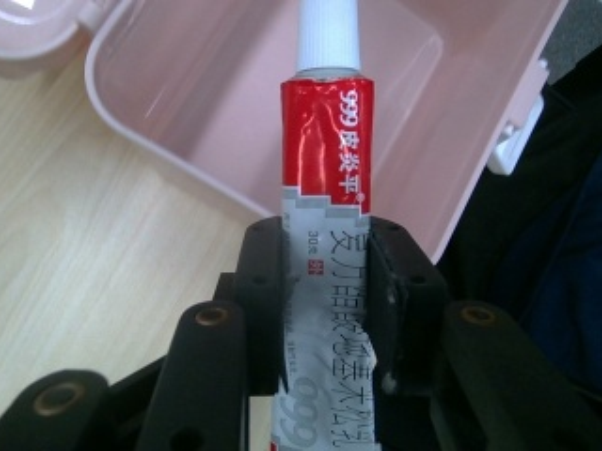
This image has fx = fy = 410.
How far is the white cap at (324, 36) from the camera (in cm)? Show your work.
Physical span: about 1.4 cm
Edge pixels: (298, 36), (358, 36)
Span in the image = 358 - 298 = 60 px
Depth = focal length * physical span / span in the image = 410 * 1.4 / 60 = 9.6 cm
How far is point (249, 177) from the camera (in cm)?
28.5
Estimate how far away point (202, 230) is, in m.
0.28
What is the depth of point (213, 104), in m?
0.28
